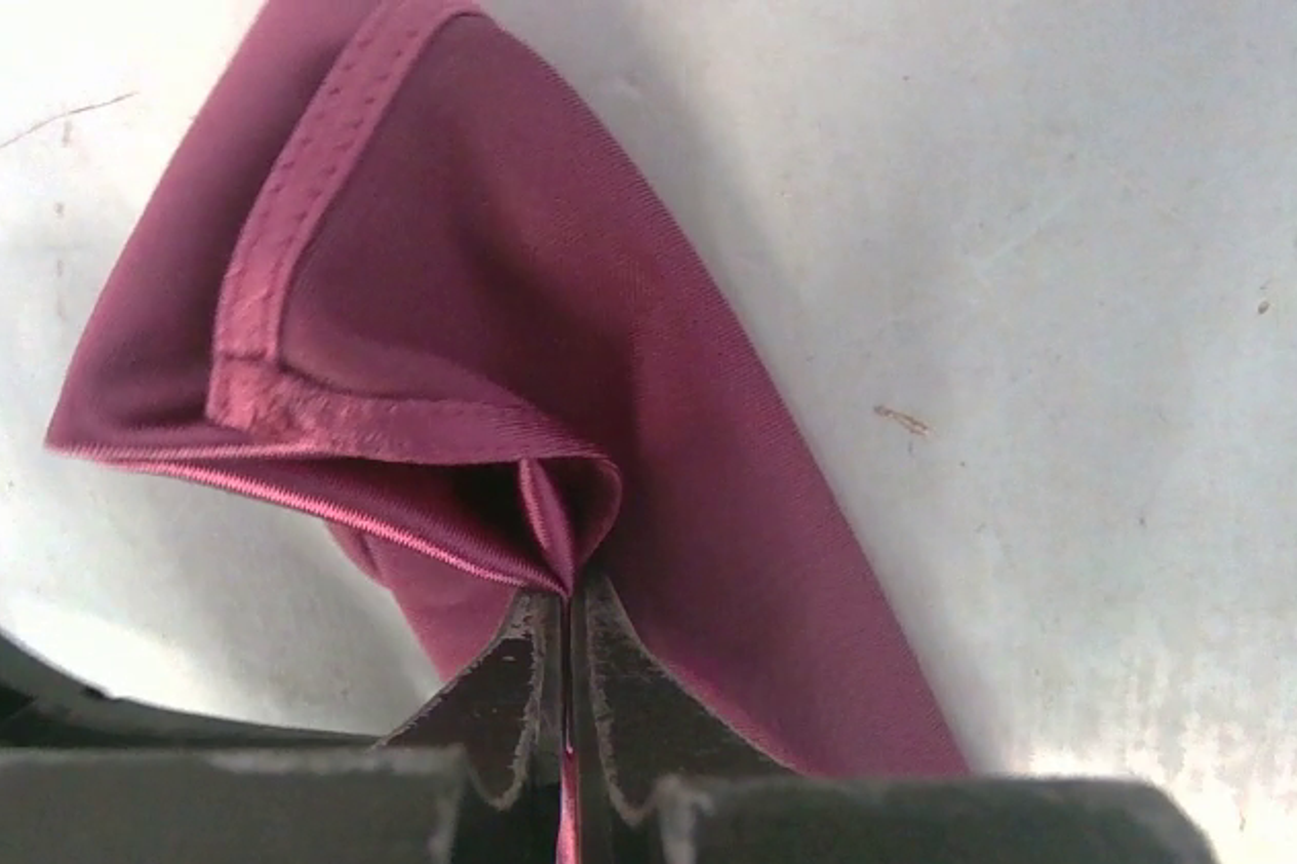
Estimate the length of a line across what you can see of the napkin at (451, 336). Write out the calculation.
Actual size ≈ 13.4 cm
Edges: (167, 169), (883, 591)
Size in the image = sqrt((883 - 167)^2 + (591 - 169)^2) = 831 px
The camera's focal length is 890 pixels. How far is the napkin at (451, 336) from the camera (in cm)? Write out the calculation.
Depth = focal length * actual size / size in the image = 890 * 13.4 / 831 = 14.4 cm
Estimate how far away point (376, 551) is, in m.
0.169
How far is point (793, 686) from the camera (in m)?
0.134
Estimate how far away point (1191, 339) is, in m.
0.099
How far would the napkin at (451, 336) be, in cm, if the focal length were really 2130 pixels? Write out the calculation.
Depth = focal length * actual size / size in the image = 2130 * 13.4 / 831 = 34.3 cm
